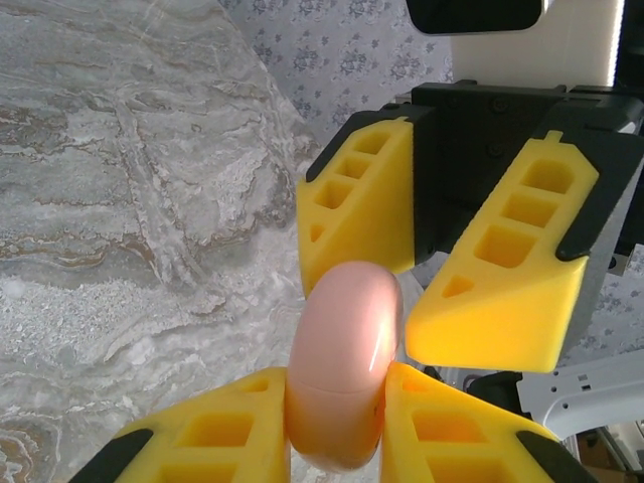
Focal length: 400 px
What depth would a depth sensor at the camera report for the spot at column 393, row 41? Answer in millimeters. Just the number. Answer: 617
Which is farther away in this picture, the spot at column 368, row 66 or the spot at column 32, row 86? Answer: spot at column 368, row 66
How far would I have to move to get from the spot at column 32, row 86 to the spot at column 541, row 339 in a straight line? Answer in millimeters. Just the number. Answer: 406
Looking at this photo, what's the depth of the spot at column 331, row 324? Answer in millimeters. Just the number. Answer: 79
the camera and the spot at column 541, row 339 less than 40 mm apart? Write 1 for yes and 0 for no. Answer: 0
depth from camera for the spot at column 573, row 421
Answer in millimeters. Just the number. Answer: 386
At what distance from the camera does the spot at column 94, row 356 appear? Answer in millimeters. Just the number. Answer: 273
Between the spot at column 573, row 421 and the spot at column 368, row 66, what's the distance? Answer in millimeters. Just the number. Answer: 561
